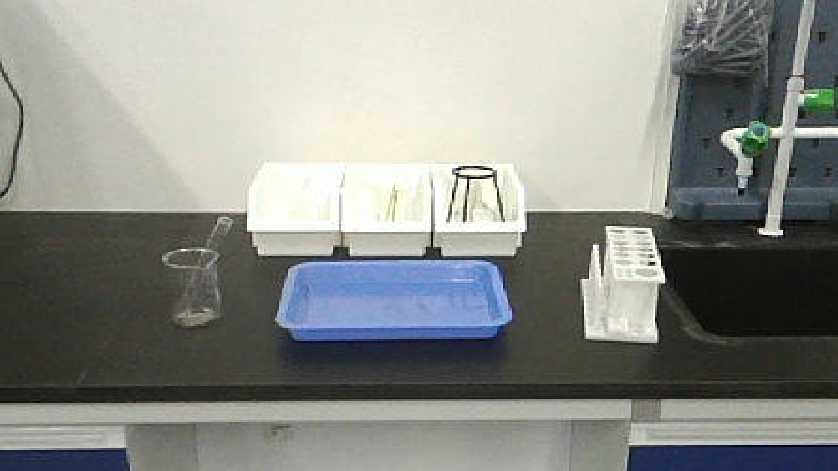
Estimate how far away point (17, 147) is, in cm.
181.7
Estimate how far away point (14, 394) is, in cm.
122.0
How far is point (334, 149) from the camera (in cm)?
178.7
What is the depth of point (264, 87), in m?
1.744
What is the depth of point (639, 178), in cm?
180.7
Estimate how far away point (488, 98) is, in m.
1.752
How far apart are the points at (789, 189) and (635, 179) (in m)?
0.292
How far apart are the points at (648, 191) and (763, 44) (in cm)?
32.9
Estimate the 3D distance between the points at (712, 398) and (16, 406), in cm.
92.4
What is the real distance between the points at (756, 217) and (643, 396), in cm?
68.4
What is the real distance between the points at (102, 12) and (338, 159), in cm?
50.1
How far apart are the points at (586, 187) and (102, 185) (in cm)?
96.2
